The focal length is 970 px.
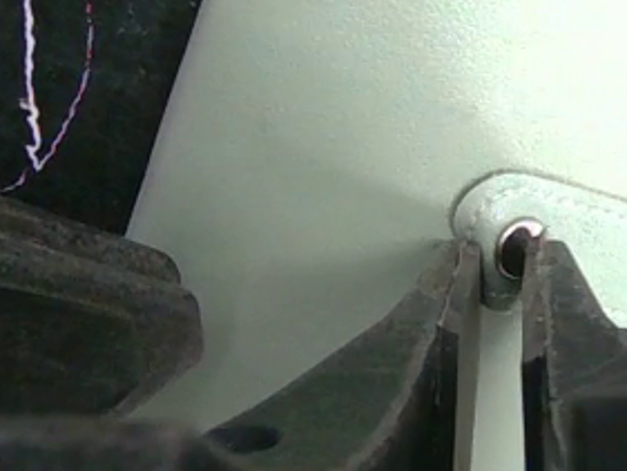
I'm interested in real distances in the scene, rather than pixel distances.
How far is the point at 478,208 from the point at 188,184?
44 millimetres

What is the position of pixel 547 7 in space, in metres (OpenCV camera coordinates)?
(0.035, -0.035, 0.142)

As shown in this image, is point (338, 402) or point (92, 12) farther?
point (92, 12)

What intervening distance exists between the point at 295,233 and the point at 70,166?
0.114 feet

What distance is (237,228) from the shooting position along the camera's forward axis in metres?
0.156

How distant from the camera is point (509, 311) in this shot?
15.7 cm

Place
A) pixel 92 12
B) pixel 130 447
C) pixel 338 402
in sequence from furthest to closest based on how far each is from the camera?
pixel 92 12 > pixel 338 402 > pixel 130 447

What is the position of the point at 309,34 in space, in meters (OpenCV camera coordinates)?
(0.000, -0.030, 0.145)

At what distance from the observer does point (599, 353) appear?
93mm

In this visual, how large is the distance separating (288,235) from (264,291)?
0.40 inches

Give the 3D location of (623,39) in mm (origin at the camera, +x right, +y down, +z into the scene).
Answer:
(48, -31, 145)

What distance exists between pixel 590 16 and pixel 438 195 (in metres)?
0.037

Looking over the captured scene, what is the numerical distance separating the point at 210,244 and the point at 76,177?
0.022m

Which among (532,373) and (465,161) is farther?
(465,161)

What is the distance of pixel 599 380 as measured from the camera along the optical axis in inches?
3.39

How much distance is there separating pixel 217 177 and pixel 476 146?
0.039m

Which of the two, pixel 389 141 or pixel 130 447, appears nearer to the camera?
pixel 130 447

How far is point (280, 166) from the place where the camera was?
0.152 metres

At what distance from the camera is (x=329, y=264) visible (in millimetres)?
158

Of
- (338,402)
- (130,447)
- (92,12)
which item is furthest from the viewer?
(92,12)

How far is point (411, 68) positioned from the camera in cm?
14.6

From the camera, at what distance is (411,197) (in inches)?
6.03

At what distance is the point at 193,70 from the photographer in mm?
149
